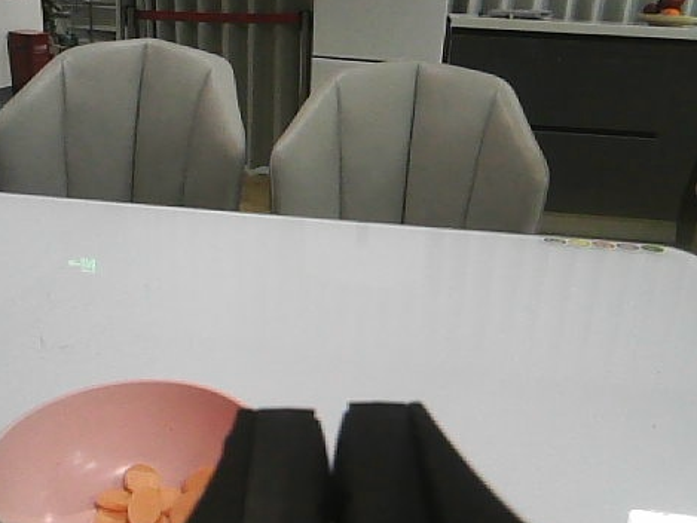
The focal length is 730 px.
The image puts the point at column 663, row 302 at a depth of 73.5 cm.
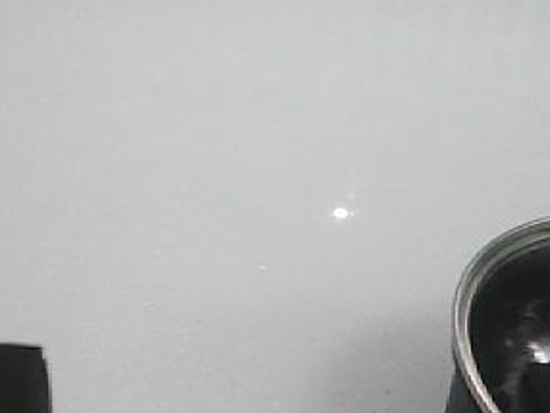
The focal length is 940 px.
The image puts the point at column 219, row 282 at a depth of 50.4 cm.
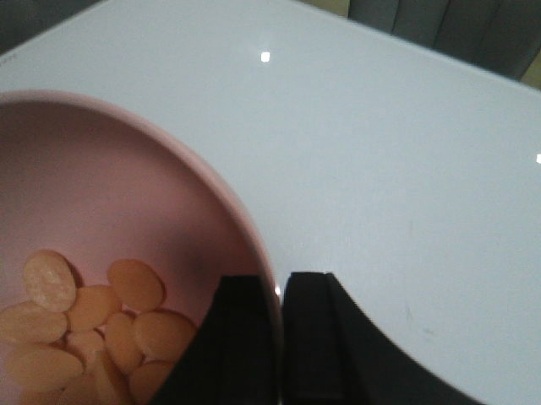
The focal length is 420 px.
The image puts the point at column 128, row 65 at a depth of 62.5 cm.
